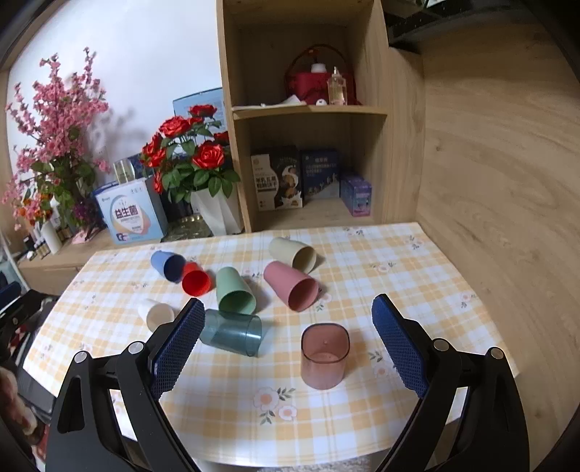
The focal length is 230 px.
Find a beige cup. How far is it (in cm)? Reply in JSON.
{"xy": [289, 251], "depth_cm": 47.4}
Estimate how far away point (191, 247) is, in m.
0.641
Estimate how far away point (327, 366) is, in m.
0.235
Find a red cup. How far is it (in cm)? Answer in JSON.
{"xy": [196, 282], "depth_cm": 47.0}
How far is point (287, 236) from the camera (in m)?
0.645
